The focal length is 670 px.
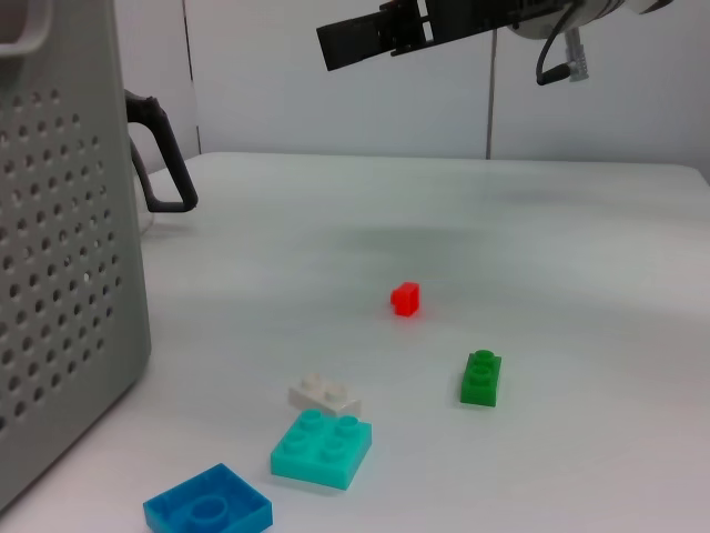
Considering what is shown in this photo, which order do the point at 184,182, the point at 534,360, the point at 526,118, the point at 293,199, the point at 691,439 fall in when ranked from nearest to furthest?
the point at 691,439
the point at 534,360
the point at 184,182
the point at 293,199
the point at 526,118

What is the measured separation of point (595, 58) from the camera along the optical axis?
736mm

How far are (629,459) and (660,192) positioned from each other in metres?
0.435

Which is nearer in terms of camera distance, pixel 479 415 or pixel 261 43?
pixel 479 415

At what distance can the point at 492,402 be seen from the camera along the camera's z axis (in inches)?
11.82

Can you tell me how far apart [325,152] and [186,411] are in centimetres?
60.2

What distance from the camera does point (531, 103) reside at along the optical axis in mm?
771

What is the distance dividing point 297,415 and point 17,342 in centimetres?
11.9

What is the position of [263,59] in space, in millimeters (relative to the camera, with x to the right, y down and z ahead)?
(-106, -265, 851)

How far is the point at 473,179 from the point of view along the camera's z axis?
70.8 centimetres

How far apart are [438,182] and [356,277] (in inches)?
10.78

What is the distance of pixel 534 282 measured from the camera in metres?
0.437

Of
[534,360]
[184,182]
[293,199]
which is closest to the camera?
[534,360]

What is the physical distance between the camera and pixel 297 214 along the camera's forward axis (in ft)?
1.980

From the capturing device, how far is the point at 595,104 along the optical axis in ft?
2.465

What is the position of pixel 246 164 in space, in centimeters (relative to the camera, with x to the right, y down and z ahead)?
(-12.2, -12.7, 81.2)

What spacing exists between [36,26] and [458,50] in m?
0.616

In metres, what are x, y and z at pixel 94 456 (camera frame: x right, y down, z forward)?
(-0.103, 0.076, 0.277)

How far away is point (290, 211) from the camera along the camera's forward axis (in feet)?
2.021

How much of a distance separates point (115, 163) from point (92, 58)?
43 mm

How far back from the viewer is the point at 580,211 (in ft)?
1.922

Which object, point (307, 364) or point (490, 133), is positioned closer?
point (307, 364)

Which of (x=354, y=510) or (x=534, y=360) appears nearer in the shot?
(x=354, y=510)
